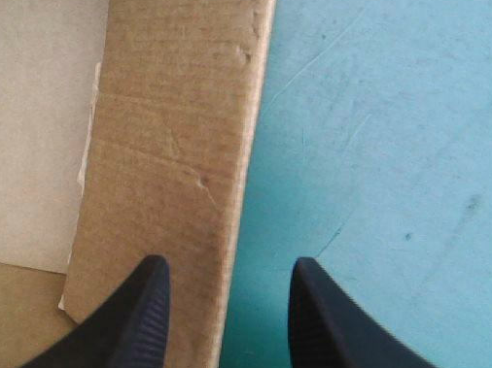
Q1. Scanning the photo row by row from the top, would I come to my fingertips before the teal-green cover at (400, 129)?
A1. No.

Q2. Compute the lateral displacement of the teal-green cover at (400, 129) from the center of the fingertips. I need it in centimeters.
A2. 9.2 cm right, more or less.

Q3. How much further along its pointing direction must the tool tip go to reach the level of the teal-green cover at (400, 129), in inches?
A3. Around 5.7 in forward.

